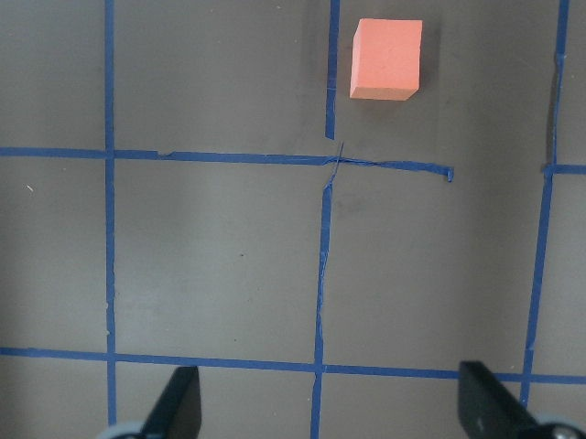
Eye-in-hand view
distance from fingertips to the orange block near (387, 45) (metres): 0.329
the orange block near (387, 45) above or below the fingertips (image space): above
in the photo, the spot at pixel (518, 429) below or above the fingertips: below
